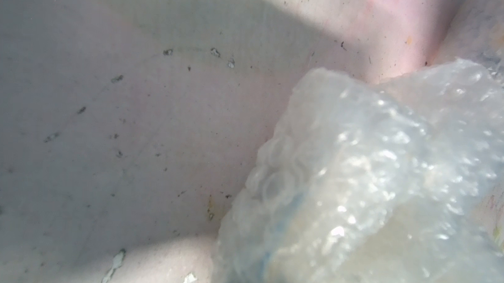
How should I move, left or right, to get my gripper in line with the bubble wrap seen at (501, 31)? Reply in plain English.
The lateral correction needed for the bubble wrap seen at (501, 31) is to the right.
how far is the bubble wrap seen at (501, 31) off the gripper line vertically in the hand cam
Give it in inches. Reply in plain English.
The up/down move of the end effector in its own frame that lines it up with the bubble wrap seen at (501, 31) is 3.2 inches up.
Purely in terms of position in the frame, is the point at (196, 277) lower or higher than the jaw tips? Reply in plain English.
In the frame, the point at (196, 277) appears lower than the jaw tips.
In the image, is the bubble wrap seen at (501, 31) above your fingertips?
Yes.
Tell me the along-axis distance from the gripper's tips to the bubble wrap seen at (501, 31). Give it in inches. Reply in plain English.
The axial distance from the jaws to the bubble wrap seen at (501, 31) is 3.6 inches.
